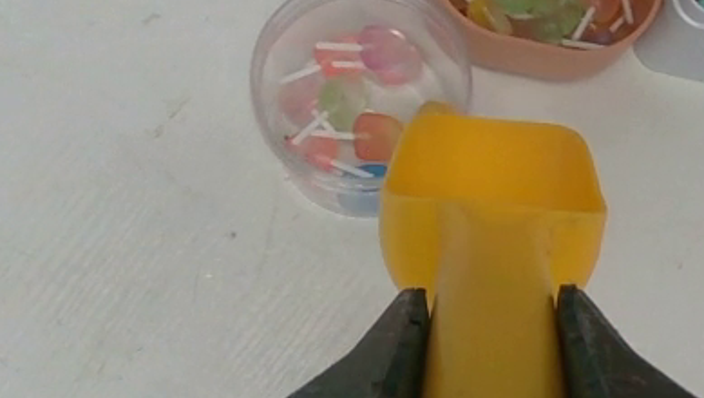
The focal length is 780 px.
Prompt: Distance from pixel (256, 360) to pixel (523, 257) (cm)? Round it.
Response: That's roughly 21 cm.

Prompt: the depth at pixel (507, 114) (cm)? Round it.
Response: 35 cm.

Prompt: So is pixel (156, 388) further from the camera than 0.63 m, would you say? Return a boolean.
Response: False

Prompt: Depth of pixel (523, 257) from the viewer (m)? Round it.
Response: Pixel (523, 257) sits about 0.14 m away.

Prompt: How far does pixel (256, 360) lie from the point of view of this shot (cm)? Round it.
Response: Close to 34 cm.

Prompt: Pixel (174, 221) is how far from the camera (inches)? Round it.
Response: Its depth is about 14 in.

